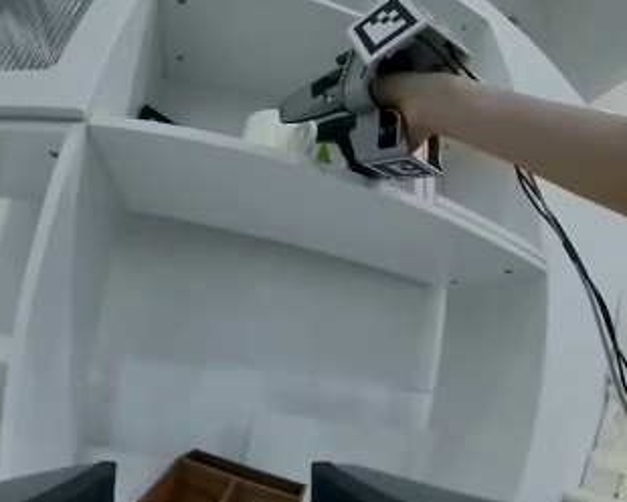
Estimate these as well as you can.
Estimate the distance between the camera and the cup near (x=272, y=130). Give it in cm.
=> 39.5 cm
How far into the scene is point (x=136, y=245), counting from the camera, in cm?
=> 50.4 cm
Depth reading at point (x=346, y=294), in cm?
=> 63.2 cm
